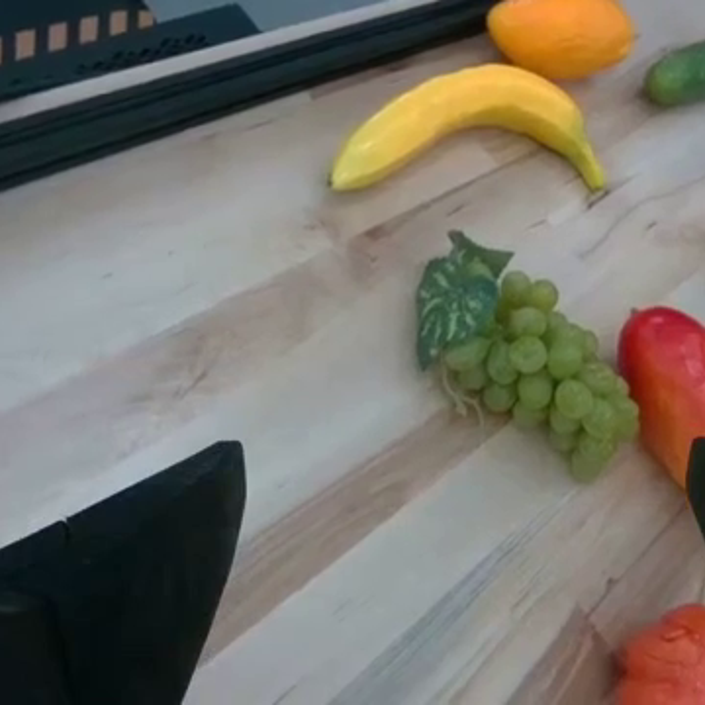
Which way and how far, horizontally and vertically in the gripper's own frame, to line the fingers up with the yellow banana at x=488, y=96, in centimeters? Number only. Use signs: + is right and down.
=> 3.7, -7.5
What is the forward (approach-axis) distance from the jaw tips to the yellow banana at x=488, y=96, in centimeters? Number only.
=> 32.2
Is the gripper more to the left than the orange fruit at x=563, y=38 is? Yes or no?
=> Yes
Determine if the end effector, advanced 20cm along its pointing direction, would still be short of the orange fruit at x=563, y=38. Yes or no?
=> Yes
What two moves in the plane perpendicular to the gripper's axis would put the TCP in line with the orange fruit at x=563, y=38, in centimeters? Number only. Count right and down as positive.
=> 9.1, -11.4
